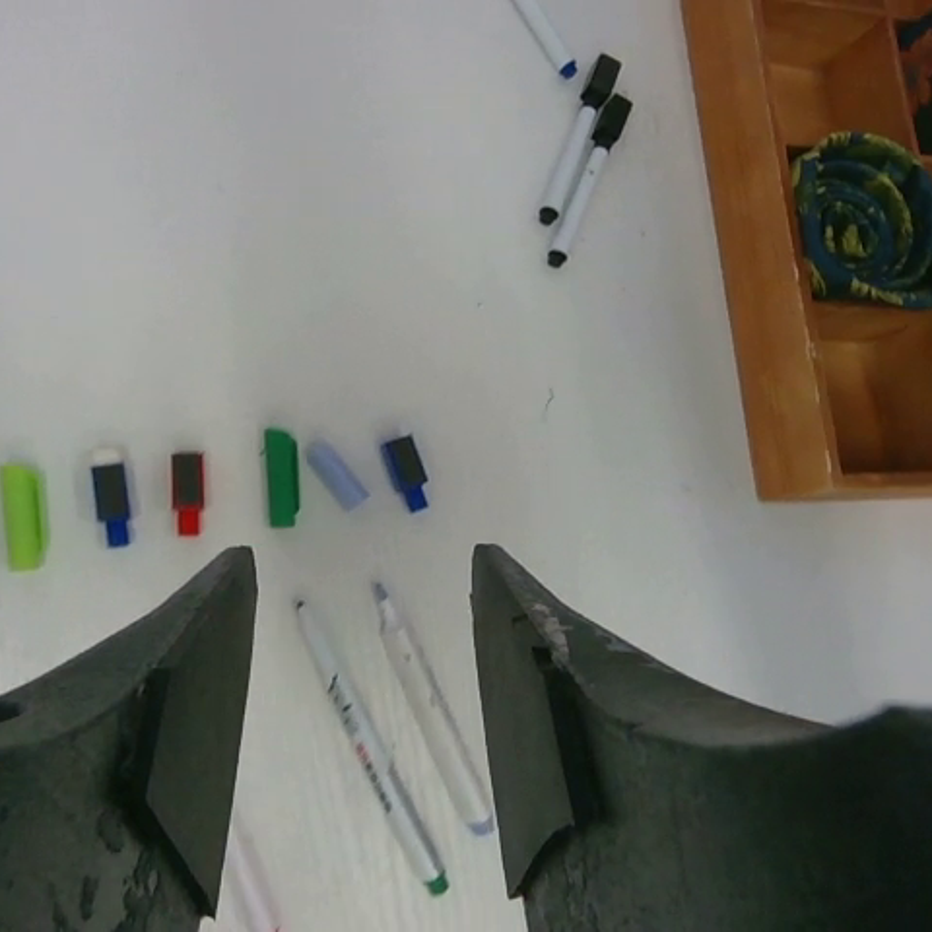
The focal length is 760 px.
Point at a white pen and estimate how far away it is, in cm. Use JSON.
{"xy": [364, 736], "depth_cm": 30.7}
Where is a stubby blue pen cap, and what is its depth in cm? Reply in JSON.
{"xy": [329, 465], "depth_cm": 32.6}
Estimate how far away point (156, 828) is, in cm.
7.8
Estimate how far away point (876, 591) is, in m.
0.39
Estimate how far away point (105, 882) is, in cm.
6.8
